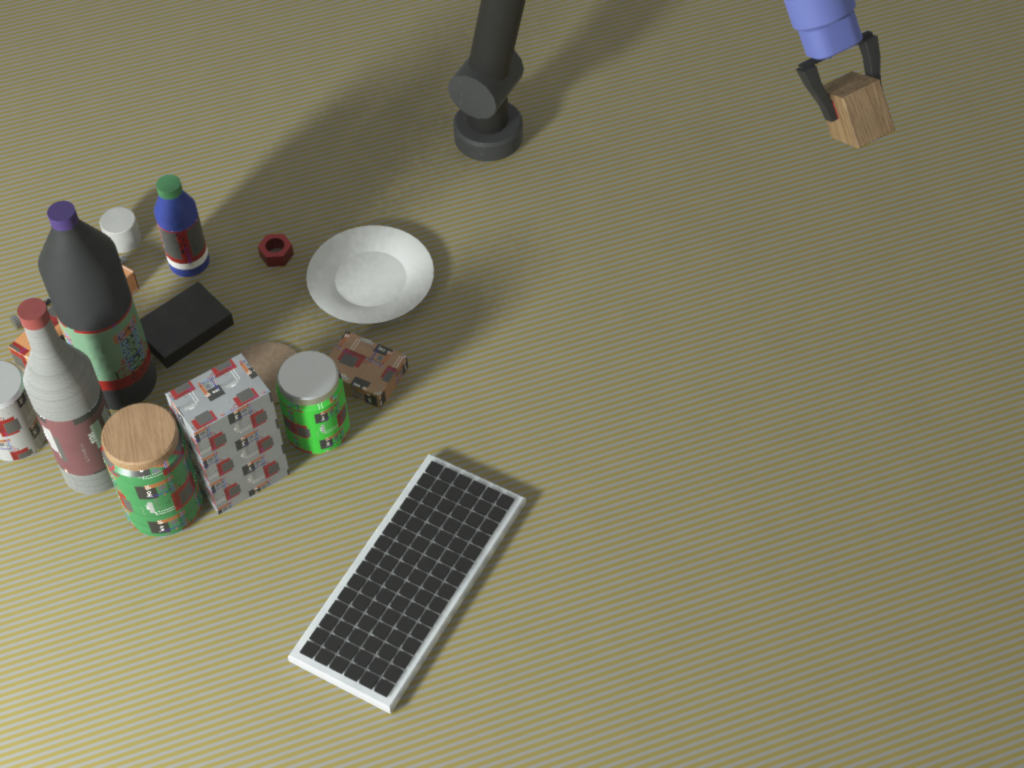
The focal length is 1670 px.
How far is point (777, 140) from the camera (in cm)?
226.7
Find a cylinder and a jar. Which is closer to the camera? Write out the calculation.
Cylinder: pixel (121, 228), depth ≈ 214.3 cm
Jar: pixel (312, 402), depth ≈ 189.5 cm
Comparison: 189.5 < 214.3
Closer: jar
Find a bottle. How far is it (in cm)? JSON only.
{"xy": [96, 306], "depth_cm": 186.7}
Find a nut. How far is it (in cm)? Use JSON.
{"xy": [277, 256], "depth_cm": 213.5}
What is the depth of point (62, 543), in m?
1.914
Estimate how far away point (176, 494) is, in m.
1.861
